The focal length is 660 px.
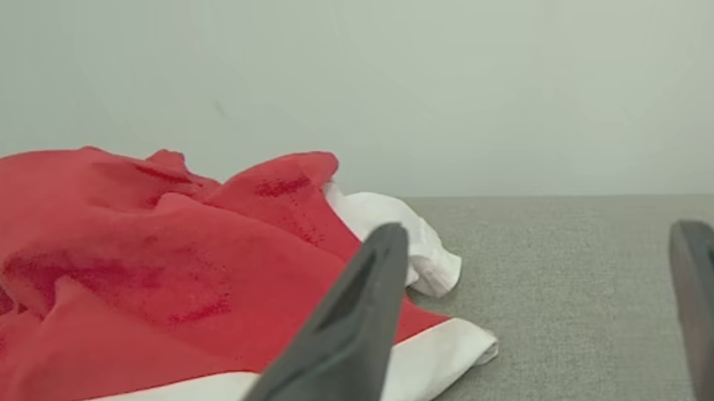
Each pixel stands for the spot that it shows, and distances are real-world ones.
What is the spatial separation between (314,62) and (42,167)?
36.8 cm

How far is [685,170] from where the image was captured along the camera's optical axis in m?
0.608

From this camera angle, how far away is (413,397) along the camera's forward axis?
0.914 feet

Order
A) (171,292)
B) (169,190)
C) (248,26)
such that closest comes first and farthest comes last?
1. (171,292)
2. (169,190)
3. (248,26)

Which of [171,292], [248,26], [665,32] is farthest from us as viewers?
[248,26]

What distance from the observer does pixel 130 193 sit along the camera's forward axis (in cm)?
31.7

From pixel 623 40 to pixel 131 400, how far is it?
507 millimetres

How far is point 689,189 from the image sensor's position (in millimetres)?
613

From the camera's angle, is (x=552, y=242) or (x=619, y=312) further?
(x=552, y=242)

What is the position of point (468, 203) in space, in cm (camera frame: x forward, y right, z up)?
(48.3, 8.2, -0.2)

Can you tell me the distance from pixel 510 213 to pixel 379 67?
0.818ft

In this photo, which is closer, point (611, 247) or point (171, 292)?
point (171, 292)

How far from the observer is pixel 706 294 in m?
0.087

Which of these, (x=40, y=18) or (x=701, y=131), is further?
(x=40, y=18)

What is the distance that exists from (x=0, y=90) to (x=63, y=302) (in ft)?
1.850

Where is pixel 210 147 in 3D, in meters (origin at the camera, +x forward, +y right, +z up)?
(0.724, -0.143, 0.053)

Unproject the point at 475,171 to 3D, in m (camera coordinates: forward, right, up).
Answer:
(0.664, 0.120, 0.030)

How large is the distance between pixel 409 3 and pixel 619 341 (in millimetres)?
411

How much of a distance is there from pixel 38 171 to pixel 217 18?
14.98 inches

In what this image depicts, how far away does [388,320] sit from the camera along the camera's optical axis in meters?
0.096

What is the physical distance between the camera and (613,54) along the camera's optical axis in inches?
22.93

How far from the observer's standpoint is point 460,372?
0.290 metres

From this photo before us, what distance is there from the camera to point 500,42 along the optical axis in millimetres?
605
